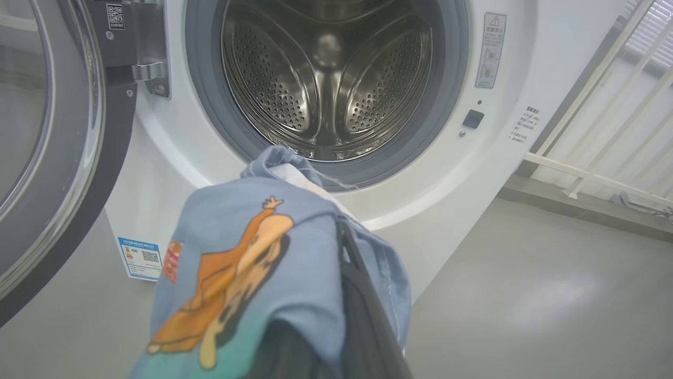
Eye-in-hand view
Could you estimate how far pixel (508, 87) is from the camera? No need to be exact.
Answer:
I'd estimate 326 mm.
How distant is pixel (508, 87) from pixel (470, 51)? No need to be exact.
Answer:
About 71 mm, straight-line.
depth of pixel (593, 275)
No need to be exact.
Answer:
Maybe 1015 mm.
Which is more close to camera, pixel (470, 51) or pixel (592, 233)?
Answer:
The nearer one is pixel (470, 51).
